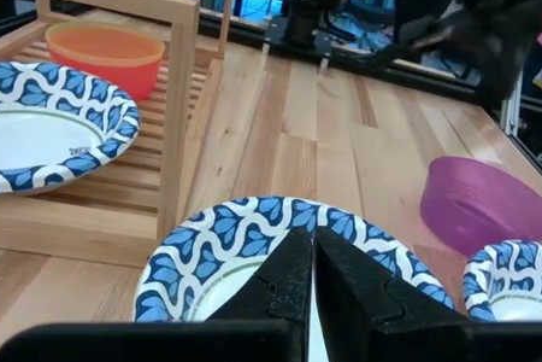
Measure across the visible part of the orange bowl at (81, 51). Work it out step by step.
Real span ≈ 12.3 cm
Edge pixels: (53, 25), (156, 74)
Span in the image = √((156 − 53)² + (74 − 25)²) = 114 px
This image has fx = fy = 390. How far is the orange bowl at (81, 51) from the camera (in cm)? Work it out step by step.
Distance = focal length × real span ÷ span in the image = 390 × 12.3 ÷ 114 = 42.1 cm
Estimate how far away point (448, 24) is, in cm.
37.6
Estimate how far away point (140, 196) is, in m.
0.31
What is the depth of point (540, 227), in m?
0.35
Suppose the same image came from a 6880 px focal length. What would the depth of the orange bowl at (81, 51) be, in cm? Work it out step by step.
Distance = focal length × real span ÷ span in the image = 6880 × 12.3 ÷ 114 = 742.3 cm
